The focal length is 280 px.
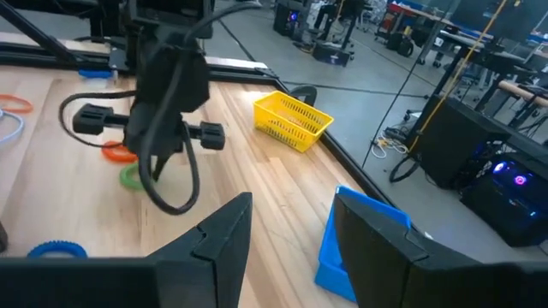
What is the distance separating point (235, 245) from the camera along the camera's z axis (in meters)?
0.077

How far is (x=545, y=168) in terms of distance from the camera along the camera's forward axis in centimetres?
183.4

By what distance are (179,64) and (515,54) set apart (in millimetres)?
3492

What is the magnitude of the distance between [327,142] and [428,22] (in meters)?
6.148

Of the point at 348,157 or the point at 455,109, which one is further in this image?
the point at 455,109

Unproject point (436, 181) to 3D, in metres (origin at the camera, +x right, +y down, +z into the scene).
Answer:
(1.340, 0.214, 2.243)

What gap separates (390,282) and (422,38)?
6.595 m

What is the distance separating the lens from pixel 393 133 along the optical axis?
106.59 inches

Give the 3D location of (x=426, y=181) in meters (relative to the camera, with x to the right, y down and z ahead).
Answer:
(1.272, 0.215, 2.261)

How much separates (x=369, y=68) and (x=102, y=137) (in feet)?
15.935

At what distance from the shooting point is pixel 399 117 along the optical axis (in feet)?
10.569

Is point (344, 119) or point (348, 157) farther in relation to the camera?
point (344, 119)

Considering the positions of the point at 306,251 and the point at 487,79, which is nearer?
the point at 306,251

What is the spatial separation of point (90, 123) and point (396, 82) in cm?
482.5

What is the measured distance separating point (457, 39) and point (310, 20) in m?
2.679

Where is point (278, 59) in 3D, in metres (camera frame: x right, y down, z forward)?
(0.099, -1.318, 3.804)

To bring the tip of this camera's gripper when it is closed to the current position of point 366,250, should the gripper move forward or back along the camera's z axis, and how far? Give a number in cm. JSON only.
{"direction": "back", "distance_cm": 3.1}

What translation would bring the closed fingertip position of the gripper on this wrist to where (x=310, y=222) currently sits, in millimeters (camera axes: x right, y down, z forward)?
(49, 83, 316)

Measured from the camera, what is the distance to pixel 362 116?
2.985 meters

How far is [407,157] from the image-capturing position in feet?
7.513

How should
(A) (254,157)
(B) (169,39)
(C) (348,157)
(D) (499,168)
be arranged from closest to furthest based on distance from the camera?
1. (B) (169,39)
2. (A) (254,157)
3. (C) (348,157)
4. (D) (499,168)

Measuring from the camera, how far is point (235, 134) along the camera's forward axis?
0.565 m

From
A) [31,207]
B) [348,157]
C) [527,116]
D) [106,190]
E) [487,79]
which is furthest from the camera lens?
[487,79]

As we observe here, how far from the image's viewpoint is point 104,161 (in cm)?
41.4

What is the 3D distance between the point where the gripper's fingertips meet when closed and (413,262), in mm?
54

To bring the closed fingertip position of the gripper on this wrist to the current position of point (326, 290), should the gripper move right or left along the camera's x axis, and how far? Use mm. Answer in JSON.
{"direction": "right", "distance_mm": 57}

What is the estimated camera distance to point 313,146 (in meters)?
0.605
